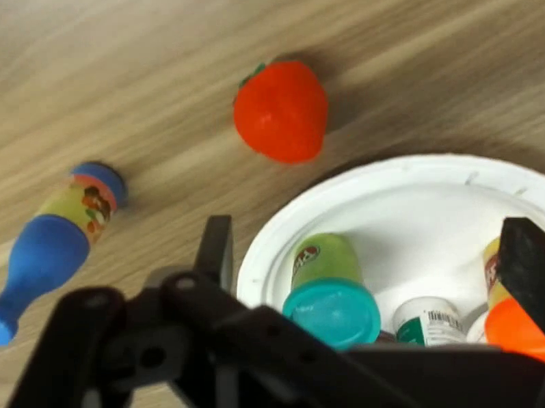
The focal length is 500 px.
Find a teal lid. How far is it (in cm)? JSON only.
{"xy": [329, 306], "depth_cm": 25.2}
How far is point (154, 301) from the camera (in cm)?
11.4
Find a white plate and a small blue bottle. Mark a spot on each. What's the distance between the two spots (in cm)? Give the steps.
White plate: at (418, 207), depth ≈ 28.0 cm
Small blue bottle: at (59, 234), depth ≈ 23.7 cm
Offset in the image plane ≈ 18.2 cm
Depth offset = 28.0 - 23.7 = 4.3 cm
Straight-line distance = √(offset in the image plane² + depth offset²) = √(18.2² + 4.3²) = 18.7 cm
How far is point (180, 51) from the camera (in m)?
0.25
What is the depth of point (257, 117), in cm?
21.9
